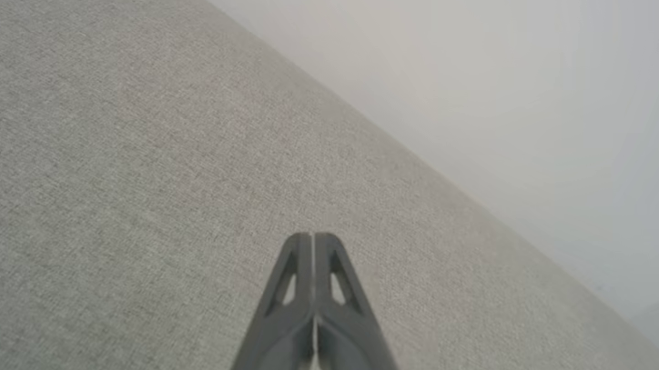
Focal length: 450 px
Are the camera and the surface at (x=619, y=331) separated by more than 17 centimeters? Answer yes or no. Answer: Yes
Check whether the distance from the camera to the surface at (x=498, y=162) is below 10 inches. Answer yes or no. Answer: No
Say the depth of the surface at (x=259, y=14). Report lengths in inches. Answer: 22 inches
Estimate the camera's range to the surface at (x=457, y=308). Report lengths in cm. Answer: 28 centimeters
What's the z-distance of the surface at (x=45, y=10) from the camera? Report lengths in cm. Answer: 25 centimeters
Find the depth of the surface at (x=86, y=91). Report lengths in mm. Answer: 224 millimeters
